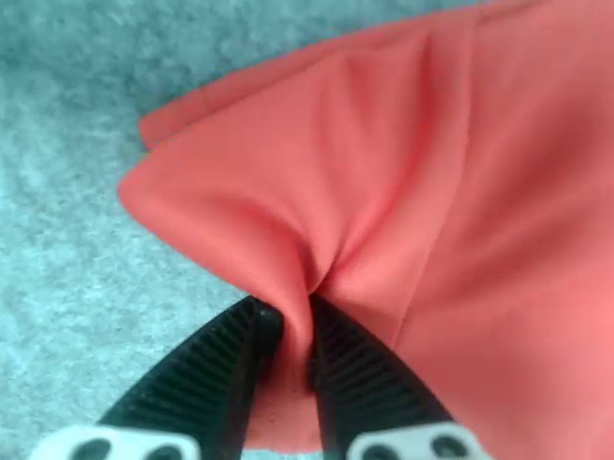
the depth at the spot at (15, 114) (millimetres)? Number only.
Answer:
97
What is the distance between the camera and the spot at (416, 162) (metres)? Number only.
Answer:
0.101
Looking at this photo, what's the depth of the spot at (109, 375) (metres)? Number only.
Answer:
0.138
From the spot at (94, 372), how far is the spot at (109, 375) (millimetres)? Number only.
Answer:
5
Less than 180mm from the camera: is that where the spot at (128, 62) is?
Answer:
Yes.
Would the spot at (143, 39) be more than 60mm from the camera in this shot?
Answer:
Yes.
